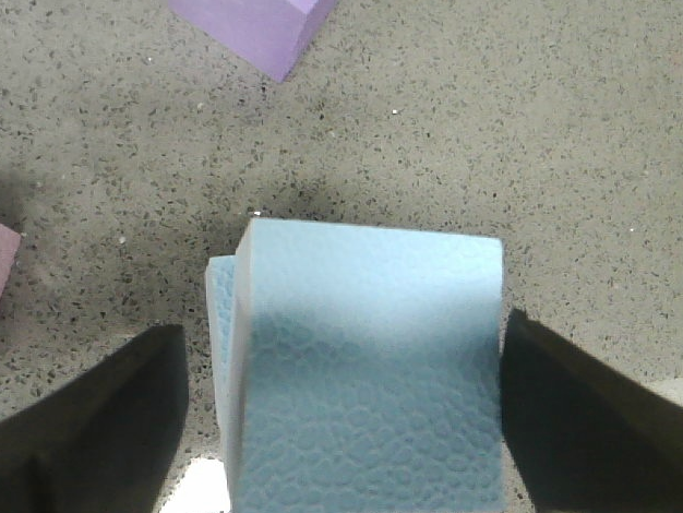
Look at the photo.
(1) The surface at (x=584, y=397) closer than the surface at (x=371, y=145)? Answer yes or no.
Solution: Yes
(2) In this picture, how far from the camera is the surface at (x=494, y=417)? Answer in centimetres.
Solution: 11.3 cm
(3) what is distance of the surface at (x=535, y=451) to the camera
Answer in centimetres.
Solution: 9.8 cm
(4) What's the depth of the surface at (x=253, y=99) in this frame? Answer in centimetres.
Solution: 24.2 cm
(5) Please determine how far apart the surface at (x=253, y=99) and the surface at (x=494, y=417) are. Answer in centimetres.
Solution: 18.1 cm
